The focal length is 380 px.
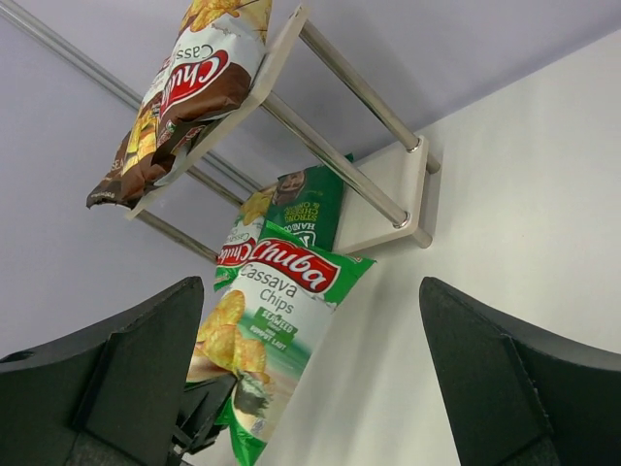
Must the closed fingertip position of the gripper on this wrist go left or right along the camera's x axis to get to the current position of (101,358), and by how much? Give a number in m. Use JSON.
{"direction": "left", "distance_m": 0.043}

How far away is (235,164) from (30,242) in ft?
1.692

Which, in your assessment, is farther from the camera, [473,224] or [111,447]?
[473,224]

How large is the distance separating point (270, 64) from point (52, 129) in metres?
0.651

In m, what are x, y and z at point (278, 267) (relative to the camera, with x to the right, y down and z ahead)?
(-0.042, 0.036, 0.451)

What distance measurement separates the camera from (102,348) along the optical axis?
8.2 cm

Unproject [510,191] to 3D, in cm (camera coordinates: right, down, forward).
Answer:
(27.4, -6.3, 52.7)

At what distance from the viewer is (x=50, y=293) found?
30.03 inches

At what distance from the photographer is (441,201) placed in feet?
2.041

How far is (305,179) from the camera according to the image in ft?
2.452

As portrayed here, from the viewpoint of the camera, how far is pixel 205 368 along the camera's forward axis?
440mm

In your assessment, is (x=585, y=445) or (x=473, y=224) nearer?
(x=585, y=445)

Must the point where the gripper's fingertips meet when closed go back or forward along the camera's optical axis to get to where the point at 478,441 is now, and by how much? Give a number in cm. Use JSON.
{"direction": "back", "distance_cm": 5.2}

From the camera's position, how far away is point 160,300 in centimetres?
11.7

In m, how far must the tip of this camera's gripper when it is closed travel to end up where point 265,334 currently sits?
0.289

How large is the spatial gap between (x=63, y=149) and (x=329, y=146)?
0.672 meters

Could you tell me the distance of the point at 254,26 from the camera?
1.511ft

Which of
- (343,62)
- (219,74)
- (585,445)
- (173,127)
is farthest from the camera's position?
(343,62)

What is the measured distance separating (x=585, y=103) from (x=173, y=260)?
2.851 ft

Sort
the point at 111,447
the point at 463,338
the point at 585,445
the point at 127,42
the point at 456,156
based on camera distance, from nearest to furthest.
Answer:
the point at 585,445 < the point at 111,447 < the point at 463,338 < the point at 456,156 < the point at 127,42

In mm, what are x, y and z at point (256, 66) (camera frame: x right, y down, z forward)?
(-67, -200, 443)

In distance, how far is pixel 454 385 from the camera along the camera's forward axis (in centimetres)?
11.4

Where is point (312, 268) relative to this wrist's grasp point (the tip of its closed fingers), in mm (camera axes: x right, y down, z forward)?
(0, 18, 302)

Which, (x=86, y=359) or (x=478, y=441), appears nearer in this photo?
(x=86, y=359)

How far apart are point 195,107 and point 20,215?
0.583 meters

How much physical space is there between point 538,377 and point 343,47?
721mm

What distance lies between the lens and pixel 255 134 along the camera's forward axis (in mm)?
943
